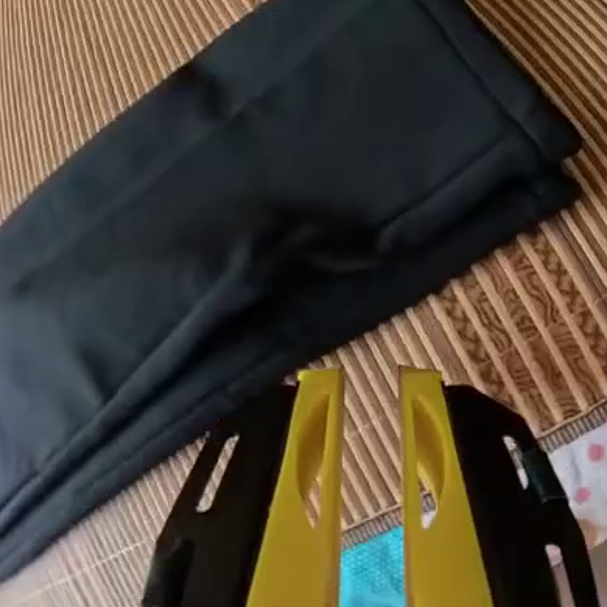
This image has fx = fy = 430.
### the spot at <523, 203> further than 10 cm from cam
yes

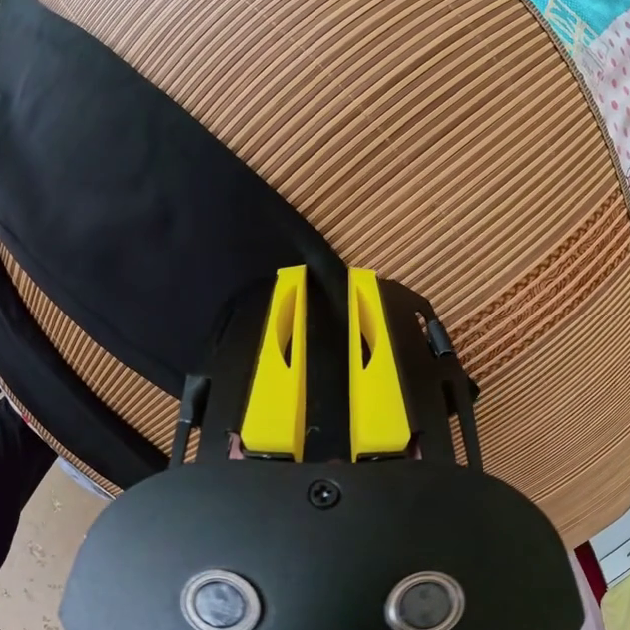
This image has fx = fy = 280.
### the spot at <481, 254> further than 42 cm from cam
no

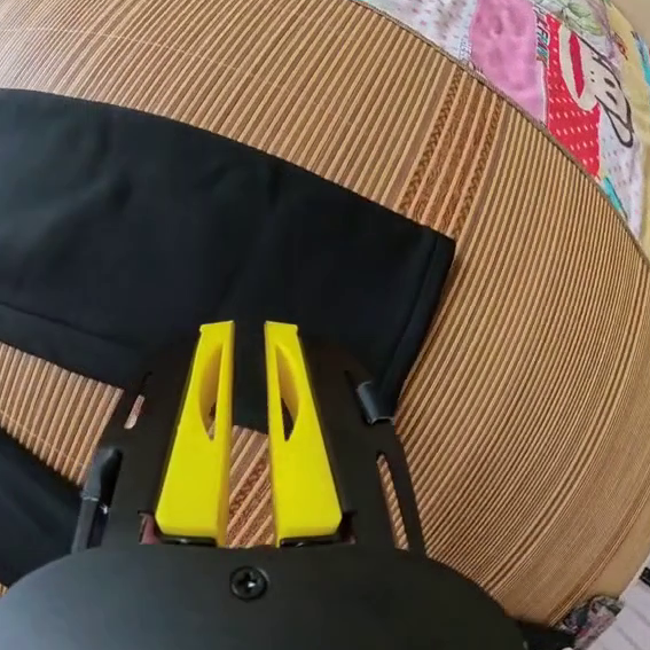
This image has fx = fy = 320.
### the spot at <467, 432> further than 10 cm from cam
yes

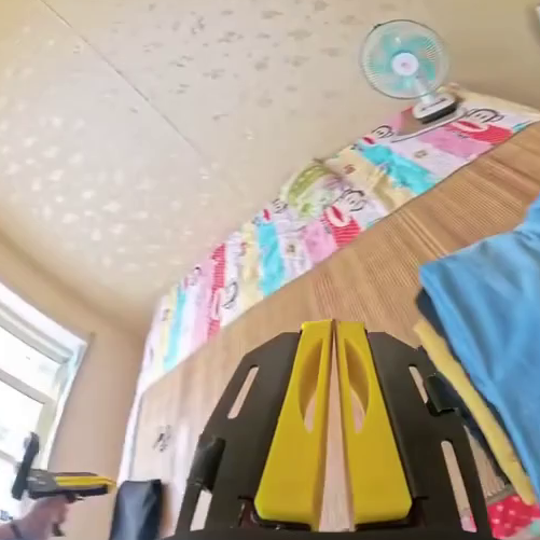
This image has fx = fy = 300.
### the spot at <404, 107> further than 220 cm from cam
no

